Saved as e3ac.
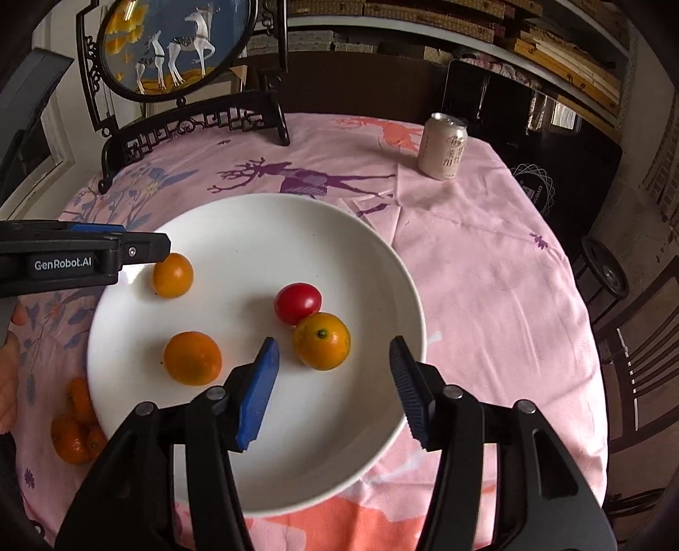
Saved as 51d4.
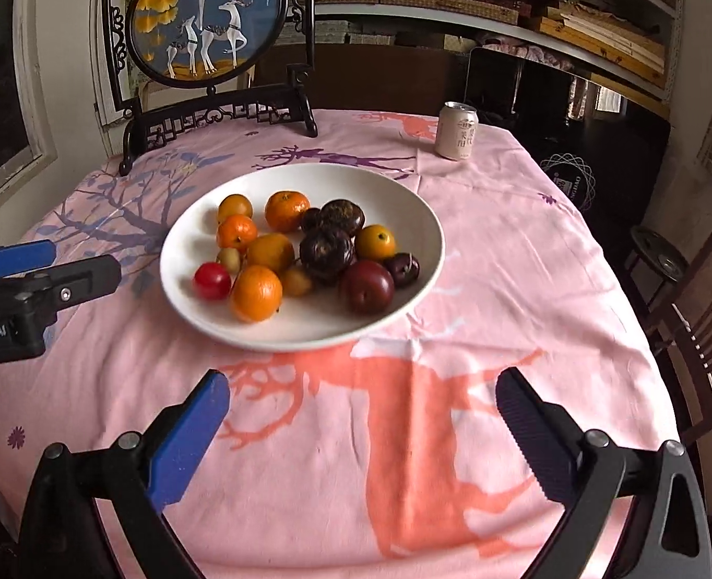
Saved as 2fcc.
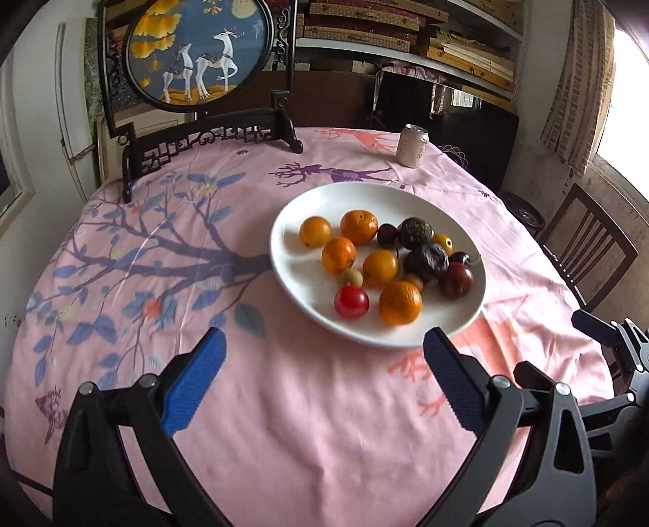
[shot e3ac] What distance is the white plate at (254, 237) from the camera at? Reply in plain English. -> Roughly 23.3 cm.
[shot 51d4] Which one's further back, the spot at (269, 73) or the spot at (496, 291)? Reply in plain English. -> The spot at (269, 73).
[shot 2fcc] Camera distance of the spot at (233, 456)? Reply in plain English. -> The depth is 14.1 cm.
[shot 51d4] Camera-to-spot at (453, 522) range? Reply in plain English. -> Roughly 14.3 cm from the viewpoint.
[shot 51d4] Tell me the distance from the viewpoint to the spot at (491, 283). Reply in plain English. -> Maybe 27.4 cm.
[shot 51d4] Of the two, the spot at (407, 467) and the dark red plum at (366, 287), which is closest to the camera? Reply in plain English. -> Should be the spot at (407, 467).
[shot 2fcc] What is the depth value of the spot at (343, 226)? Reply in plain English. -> I'd estimate 29.4 cm.
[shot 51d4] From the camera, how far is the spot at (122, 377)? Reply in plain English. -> The depth is 19.7 cm.
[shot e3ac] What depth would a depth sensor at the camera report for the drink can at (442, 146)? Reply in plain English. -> 30.3 cm, roughly.
